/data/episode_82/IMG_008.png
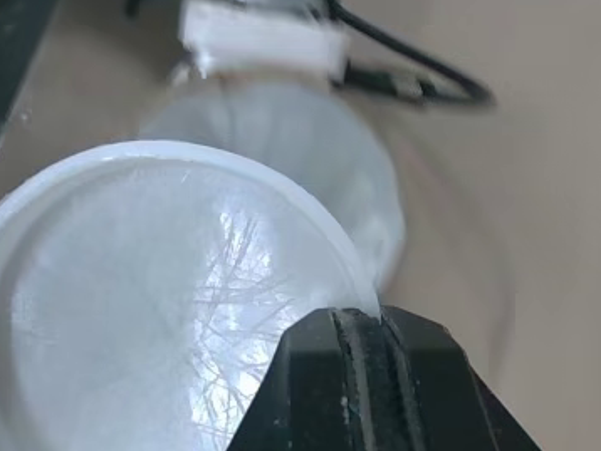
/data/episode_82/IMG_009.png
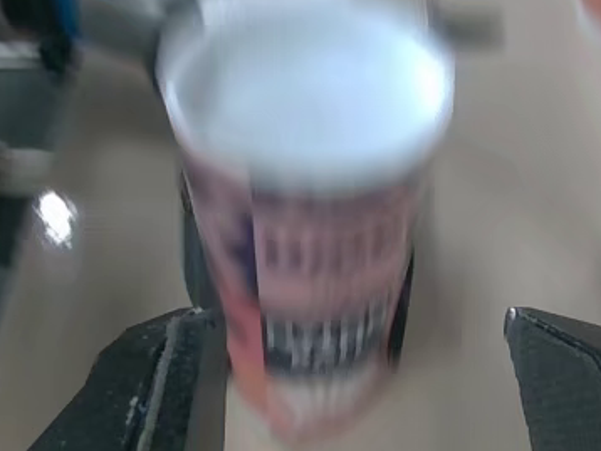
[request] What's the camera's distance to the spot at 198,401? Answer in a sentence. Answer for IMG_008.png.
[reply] Looking through the camera, the spot at 198,401 is about 4.3 inches away.
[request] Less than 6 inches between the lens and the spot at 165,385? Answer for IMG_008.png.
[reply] Yes.
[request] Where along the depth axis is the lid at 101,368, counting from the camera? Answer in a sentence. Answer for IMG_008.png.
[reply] Seen from the camera, the lid at 101,368 lies at a depth of 4.3 inches.
